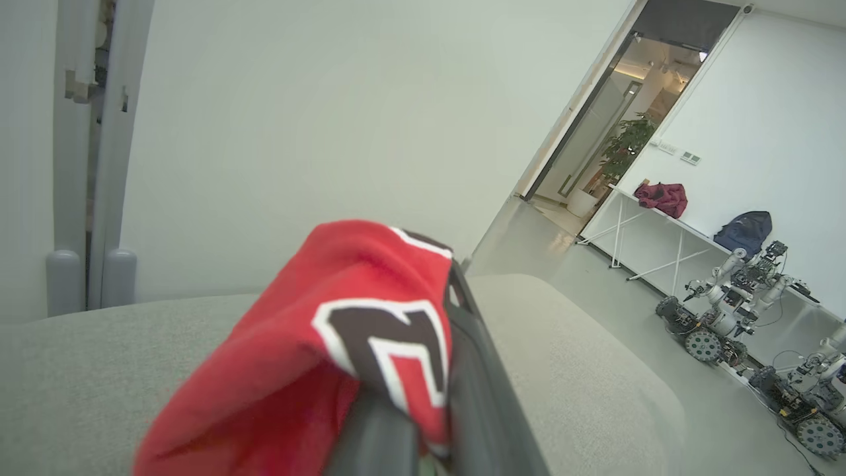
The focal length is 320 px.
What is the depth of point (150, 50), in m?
0.403
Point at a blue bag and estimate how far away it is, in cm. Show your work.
Position in the image: (743, 231)
Opposite edges: (733, 251), (754, 210)
Size in the image = √((754 − 733)² + (251 − 210)²) = 46 px
Physical size ≈ 35.2 cm
Depth = focal length × physical size / size in the image = 320 × 35.2 / 46 = 244.9 cm
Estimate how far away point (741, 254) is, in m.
2.465
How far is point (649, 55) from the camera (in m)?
3.598
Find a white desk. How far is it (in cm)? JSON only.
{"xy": [702, 237], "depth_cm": 277.8}
